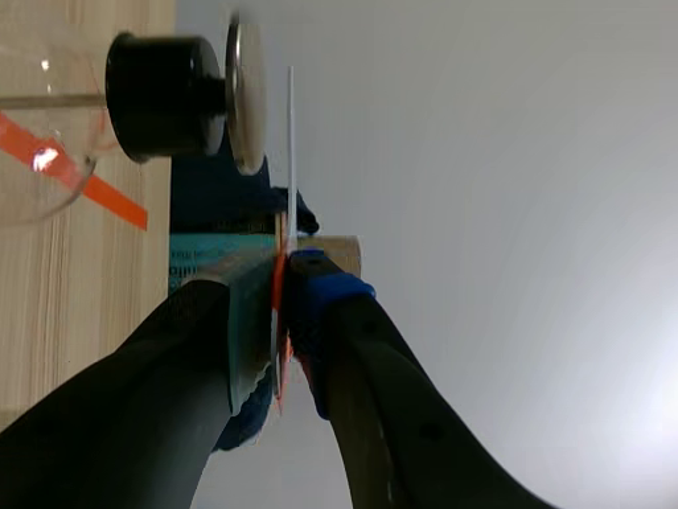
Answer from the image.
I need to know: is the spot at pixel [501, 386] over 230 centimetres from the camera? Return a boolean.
False
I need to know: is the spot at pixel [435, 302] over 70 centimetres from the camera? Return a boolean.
True
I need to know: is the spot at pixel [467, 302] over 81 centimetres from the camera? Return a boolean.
True
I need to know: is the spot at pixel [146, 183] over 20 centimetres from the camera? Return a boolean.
True
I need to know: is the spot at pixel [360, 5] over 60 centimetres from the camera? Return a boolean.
True
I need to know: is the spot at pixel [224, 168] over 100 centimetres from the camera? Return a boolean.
False
